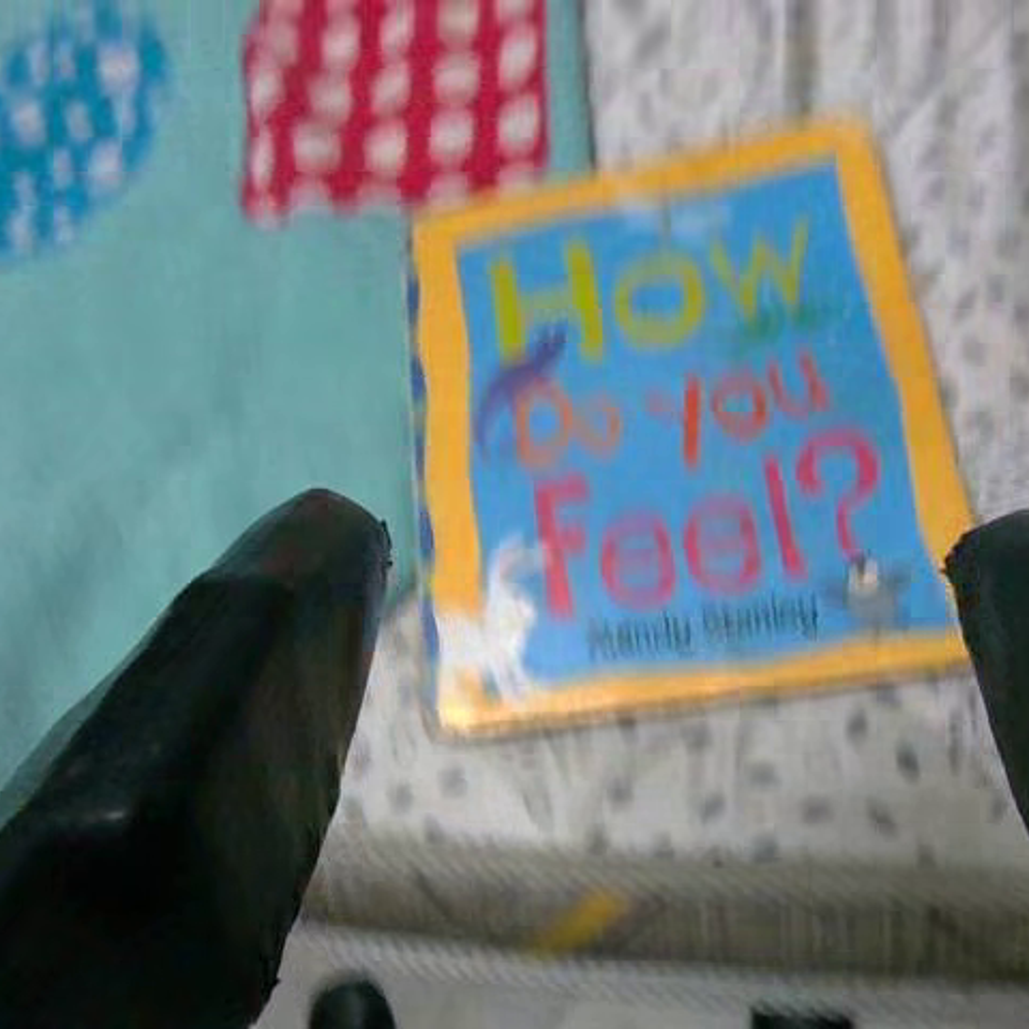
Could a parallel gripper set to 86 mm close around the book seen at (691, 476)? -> Nope.
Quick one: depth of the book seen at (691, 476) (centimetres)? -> 27.8 cm.
